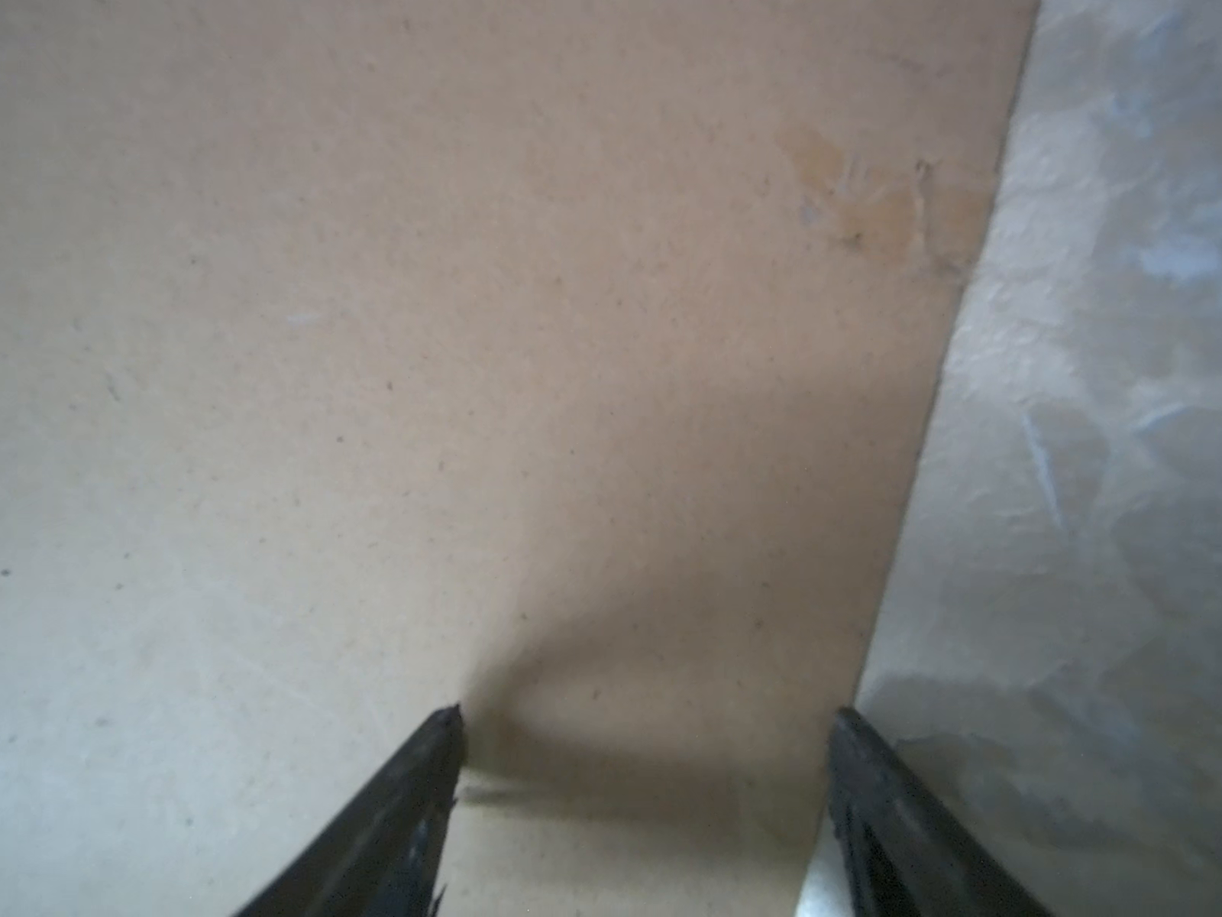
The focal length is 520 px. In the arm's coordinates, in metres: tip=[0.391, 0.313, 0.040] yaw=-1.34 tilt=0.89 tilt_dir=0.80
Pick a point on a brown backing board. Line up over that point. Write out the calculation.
Brown backing board: at (476, 358)
Where the gripper would land: (658, 739)
Gap right in the image ≈ -0.023 m
Gap up in the image ≈ 0.069 m
Image right, in the arm's axes = (cos(yaw), sin(yaw)) = (cos(-1.34), sin(-1.34)) = (0.229, -0.973)
Image up, in the arm's axes = (-sin(yaw), cos(yaw)) = (0.973, 0.229)
Move = gap right × image right + gap up × image up = -0.023 × (0.229, -0.973) + 0.069 × (0.973, 0.229) = (0.062, 0.038) m
Target = tip + move = (0.391, 0.313) + (0.062, 0.038) = (0.453, 0.351) m
Distance to move = √(0.062² + 0.038²) = 0.073 m
Lined up before moving (within 0.02 m)? 0.073 ≥ 0.02, so no
